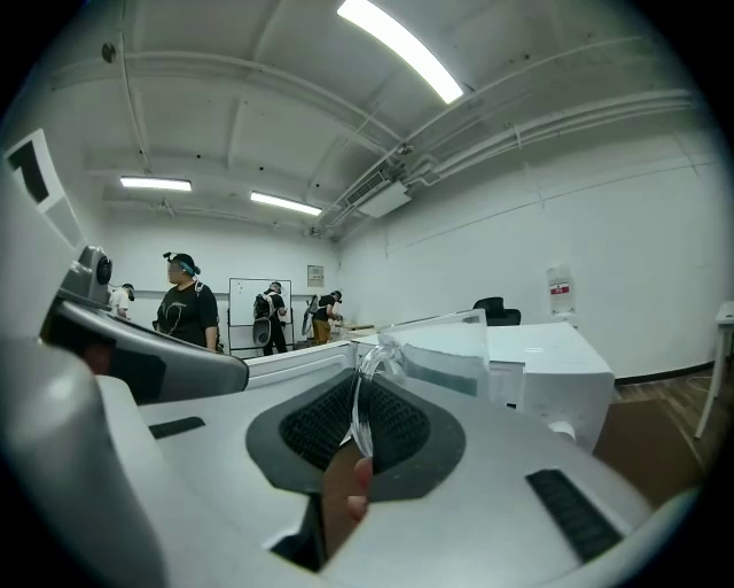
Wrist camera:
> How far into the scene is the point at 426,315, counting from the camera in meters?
Somewhere near 2.70 m.
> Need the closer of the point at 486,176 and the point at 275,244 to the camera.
The point at 486,176 is nearer the lens.
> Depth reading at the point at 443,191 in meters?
I'd estimate 2.48 m.
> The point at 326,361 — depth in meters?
The camera is 0.33 m from the point at 326,361.
